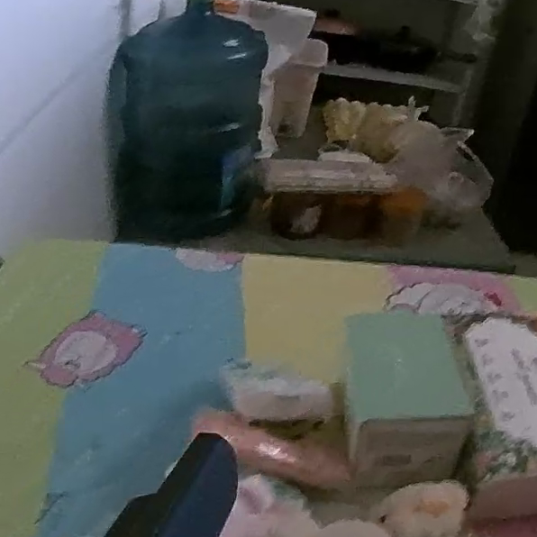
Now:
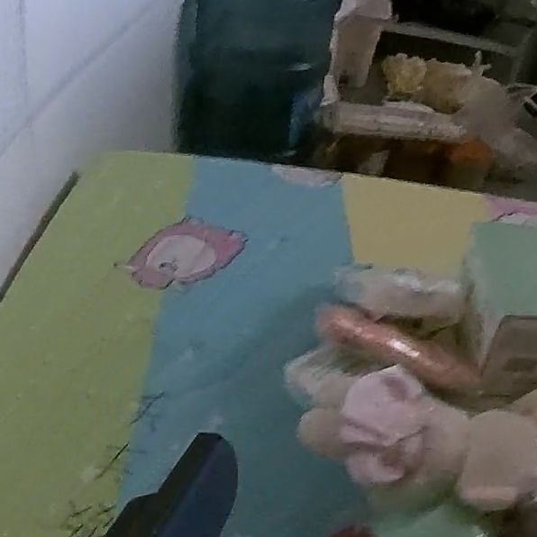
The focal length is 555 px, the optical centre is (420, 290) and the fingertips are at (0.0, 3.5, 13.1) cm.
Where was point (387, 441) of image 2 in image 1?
out of view
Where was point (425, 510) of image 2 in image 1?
out of view
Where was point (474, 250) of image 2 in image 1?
[346, 346]
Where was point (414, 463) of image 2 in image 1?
out of view
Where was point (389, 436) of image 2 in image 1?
out of view
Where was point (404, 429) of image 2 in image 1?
out of view
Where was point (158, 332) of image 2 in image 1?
[61, 433]
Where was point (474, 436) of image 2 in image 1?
out of view
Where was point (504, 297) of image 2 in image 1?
[365, 400]
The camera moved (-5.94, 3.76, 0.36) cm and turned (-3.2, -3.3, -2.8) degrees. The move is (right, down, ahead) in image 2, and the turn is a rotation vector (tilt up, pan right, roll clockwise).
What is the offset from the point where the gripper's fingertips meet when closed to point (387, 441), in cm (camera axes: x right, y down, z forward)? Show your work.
In image 1: out of view, so can't triangulate
Estimated depth ≈ 22.0 cm
Right of the camera ≈ -1.3 cm
Down from the camera ≈ 6.2 cm
Offset = (right, down, depth) − fingertips = (-1.3, 6.2, 22.0) − (0.0, 3.5, 13.1) = (-1.3, 2.7, 8.9) cm
Is that point where the fingertips would close? no
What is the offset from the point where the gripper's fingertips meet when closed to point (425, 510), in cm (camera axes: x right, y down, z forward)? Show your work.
In image 1: out of view, so can't triangulate
Estimated depth ≈ 22.1 cm
Right of the camera ≈ 0.2 cm
Down from the camera ≈ 9.3 cm
Offset = (right, down, depth) − fingertips = (0.2, 9.3, 22.1) − (0.0, 3.5, 13.1) = (0.2, 5.8, 9.0) cm
Is that point where the fingertips would close? no
